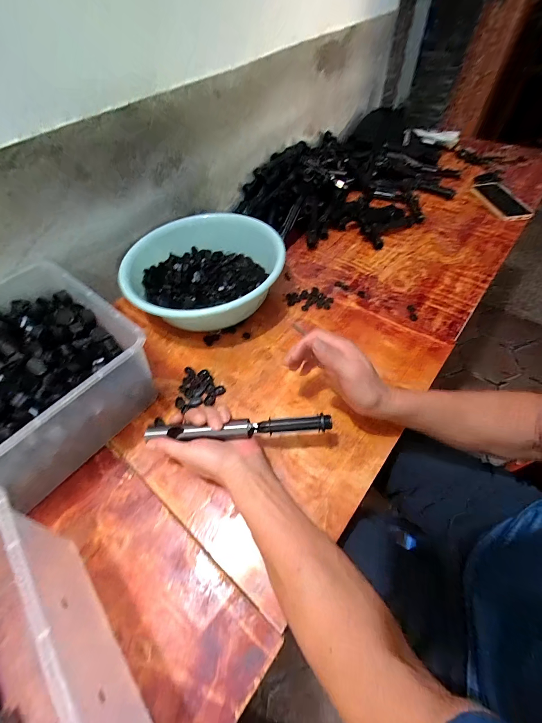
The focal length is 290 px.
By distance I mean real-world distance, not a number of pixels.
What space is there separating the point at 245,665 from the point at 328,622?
0.111 metres

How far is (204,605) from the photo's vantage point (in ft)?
1.077

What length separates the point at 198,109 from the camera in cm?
56.4

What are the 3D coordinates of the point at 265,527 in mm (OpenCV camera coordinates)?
(-7, 185, 325)

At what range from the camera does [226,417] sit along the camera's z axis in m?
0.380

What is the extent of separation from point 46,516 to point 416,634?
500 millimetres

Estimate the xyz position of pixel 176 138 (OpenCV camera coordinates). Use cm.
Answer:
(-18.3, -43.0, 56.2)

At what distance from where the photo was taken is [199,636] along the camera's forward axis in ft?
1.024

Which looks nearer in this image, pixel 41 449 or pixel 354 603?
pixel 354 603

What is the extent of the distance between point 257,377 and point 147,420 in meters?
0.188

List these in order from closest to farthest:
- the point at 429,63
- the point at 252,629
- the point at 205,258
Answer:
the point at 252,629, the point at 205,258, the point at 429,63

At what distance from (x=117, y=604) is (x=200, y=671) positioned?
0.115 meters

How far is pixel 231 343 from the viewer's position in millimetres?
546

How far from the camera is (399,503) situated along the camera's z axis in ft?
1.556

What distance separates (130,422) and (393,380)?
1.396ft

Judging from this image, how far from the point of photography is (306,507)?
1.232 ft

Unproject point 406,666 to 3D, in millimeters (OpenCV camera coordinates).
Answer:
(116, 261, 250)

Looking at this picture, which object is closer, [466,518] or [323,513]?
[323,513]

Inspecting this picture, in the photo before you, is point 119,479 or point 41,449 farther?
point 119,479

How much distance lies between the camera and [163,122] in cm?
52.9

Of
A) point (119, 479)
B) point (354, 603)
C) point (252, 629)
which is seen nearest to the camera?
point (354, 603)

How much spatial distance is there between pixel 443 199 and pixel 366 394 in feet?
2.399

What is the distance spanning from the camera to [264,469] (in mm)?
363
